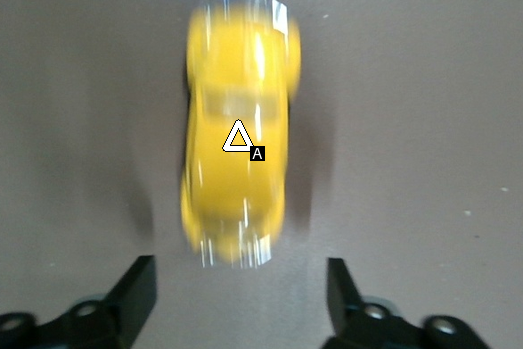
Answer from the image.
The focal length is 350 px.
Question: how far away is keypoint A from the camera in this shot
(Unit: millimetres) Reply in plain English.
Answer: Maybe 125mm.

